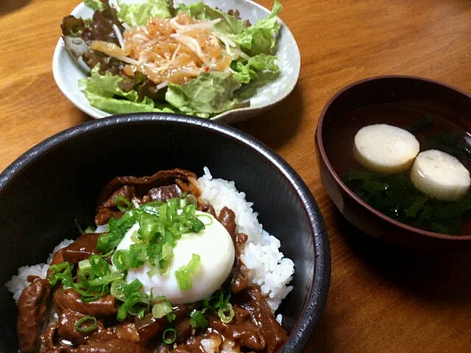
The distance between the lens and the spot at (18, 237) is 30 cm.
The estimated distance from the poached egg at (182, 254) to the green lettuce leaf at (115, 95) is 18 cm.
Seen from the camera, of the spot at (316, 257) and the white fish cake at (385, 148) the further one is the white fish cake at (385, 148).
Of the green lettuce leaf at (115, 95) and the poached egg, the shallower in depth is the poached egg.
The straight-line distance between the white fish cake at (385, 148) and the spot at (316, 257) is 11 cm.
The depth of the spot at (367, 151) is 36 cm.
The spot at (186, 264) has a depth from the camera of 29 cm.
